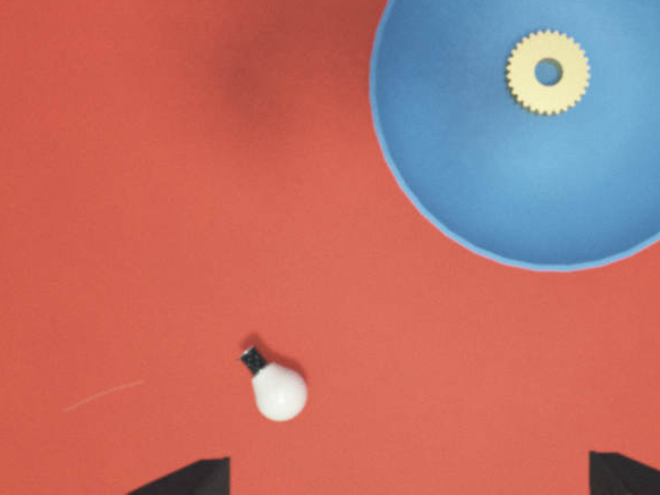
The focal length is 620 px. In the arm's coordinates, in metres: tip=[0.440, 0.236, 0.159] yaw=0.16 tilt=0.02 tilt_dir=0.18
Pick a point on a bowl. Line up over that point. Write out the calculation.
Bowl: at (578, 156)
Spot straight below the gripper: (400, 321)
Error right in the image ≈ 0.103 m
Error up in the image ≈ 0.094 m
Image right, in the arm's axes = (cos(yaw), sin(yaw)) = (cos(0.16), sin(0.16)) = (0.987, 0.159)
Image up, in the arm's axes = (-sin(yaw), cos(yaw)) = (-0.159, 0.987)
Move = error right * image right + error up * image up = 0.103 * (0.987, 0.159) + 0.094 * (-0.159, 0.987) = (0.087, 0.109) m
New position = tip + move = (0.440, 0.236) + (0.087, 0.109) = (0.527, 0.345) m
Distance to move = sqrt(0.087^2 + 0.109^2) = 0.139 m
Already lined up (within 0.02 m)? 0.139 >= 0.02, so no
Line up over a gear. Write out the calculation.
Gear: at (553, 56)
Spot straight below the gripper: (400, 321)
Error right in the image ≈ 0.087 m
Error up in the image ≈ 0.149 m
Image right, in the arm's axes = (cos(yaw), sin(yaw)) = (cos(0.16), sin(0.16)) = (0.987, 0.159)
Image up, in the arm's axes = (-sin(yaw), cos(yaw)) = (-0.159, 0.987)
Move = error right * image right + error up * image up = 0.087 * (0.987, 0.159) + 0.149 * (-0.159, 0.987) = (0.062, 0.161) m
New position = tip + move = (0.440, 0.236) + (0.062, 0.161) = (0.502, 0.397) m
Distance to move = sqrt(0.062^2 + 0.161^2) = 0.173 m
Already lined up (within 0.02 m)? 0.173 >= 0.02, so no
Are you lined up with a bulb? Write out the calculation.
Bulb: at (275, 386)
Spot straight below the gripper: (400, 321)
Error right in the image ≈ -0.067 m
Error up in the image ≈ -0.030 m
Image right, in the arm's axes = (cos(yaw), sin(yaw)) = (cos(0.16), sin(0.16)) = (0.987, 0.159)
Image up, in the arm's axes = (-sin(yaw), cos(yaw)) = (-0.159, 0.987)
Move = error right * image right + error up * image up = -0.067 * (0.987, 0.159) + (-0.030) * (-0.159, 0.987) = (-0.061, -0.040) m
New position = tip + move = (0.440, 0.236) + (-0.061, -0.040) = (0.379, 0.196) m
Distance to move = sqrt((-0.061)^2 + (-0.040)^2) = 0.073 m
Lined up (within 0.02 m)? 0.073 >= 0.02, so no
